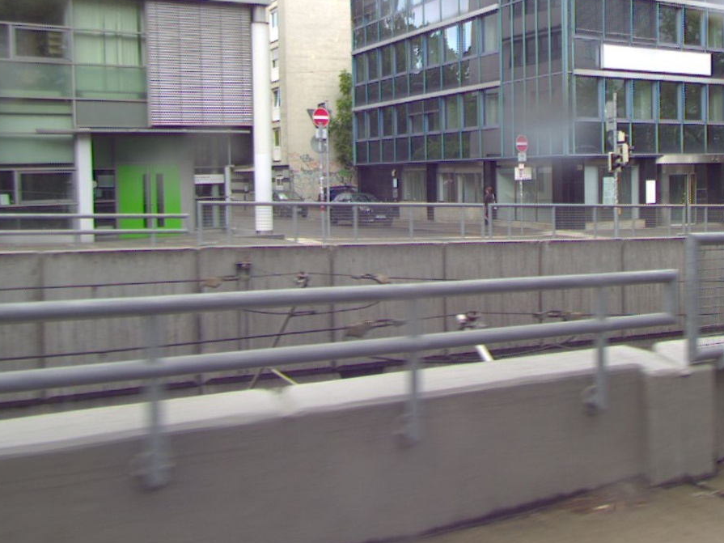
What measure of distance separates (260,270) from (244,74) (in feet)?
44.2

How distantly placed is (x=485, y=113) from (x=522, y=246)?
72.6 feet

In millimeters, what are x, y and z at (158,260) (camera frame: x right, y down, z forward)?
(-2670, -155, 10701)

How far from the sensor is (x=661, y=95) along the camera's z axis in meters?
39.6

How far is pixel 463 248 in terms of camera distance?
13.0m

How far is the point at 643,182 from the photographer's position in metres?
32.3

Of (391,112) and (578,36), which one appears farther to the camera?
(391,112)

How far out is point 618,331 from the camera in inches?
584

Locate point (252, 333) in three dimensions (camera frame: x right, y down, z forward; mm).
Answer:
(-1526, 812, 11414)

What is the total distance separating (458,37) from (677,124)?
1025cm

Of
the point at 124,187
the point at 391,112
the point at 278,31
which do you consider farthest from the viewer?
the point at 278,31

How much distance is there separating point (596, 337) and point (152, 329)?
8113mm

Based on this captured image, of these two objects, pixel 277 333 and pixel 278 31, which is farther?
pixel 278 31

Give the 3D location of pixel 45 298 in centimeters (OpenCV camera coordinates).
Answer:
(-388, 30, 1006)

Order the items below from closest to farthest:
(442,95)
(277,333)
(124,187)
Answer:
(277,333) → (124,187) → (442,95)

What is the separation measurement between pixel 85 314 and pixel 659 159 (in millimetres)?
28603

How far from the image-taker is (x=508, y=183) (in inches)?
1390

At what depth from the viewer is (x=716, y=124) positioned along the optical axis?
33942 millimetres

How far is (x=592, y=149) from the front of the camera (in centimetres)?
3049

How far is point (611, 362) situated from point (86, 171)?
1468 centimetres

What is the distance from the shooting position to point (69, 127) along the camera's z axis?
2157 cm

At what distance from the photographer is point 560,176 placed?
30.5m

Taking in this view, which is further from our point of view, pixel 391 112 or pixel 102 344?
pixel 391 112
